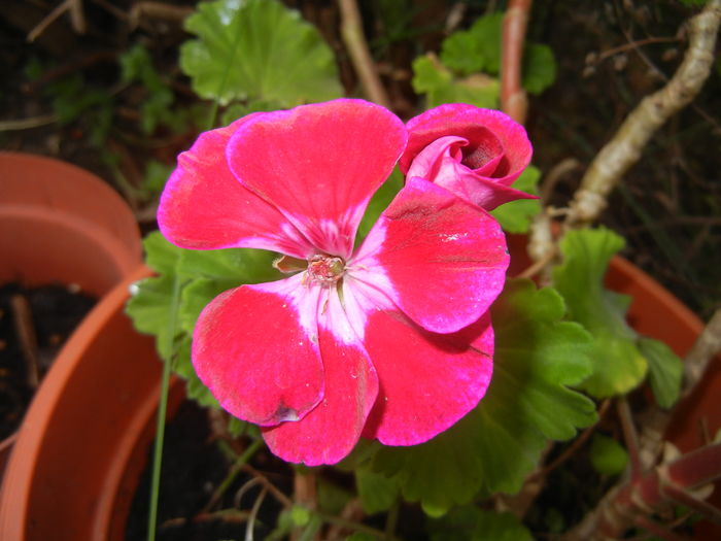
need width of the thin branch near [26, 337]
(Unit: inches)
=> 0.2 inches.
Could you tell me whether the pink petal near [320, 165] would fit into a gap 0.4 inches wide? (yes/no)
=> No.
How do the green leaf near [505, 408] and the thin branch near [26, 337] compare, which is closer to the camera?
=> The green leaf.
